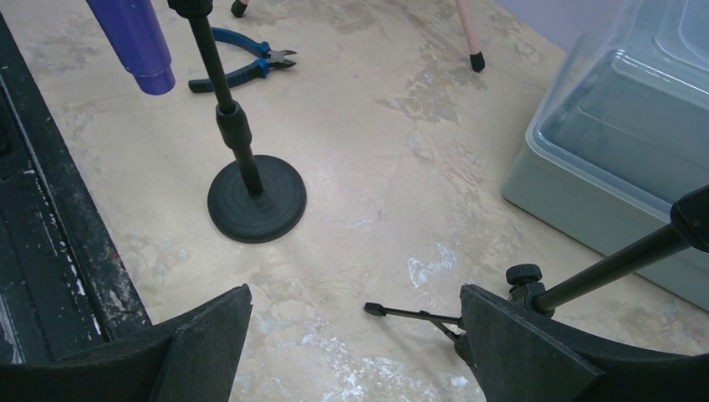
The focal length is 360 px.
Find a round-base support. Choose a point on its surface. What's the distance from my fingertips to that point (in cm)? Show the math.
Where the fingertips would meet: pixel (355, 295), depth: about 14.6 cm
Round-base support: pixel (254, 219), depth: about 39.3 cm
Ahead = object depth - fingertip depth = 39.3 - 14.6 = 24.7 cm
Right of the fingertips: about -11.3 cm
Down from the fingertips: about -2.0 cm
Total distance = sqrt(ahead^2 + right^2 + down^2) = sqrt(24.7^2 + (-11.3)^2 + (-2.0)^2) = 27.2 cm
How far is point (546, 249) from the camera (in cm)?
41.7
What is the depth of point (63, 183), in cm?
41.6
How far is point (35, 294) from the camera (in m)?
0.348
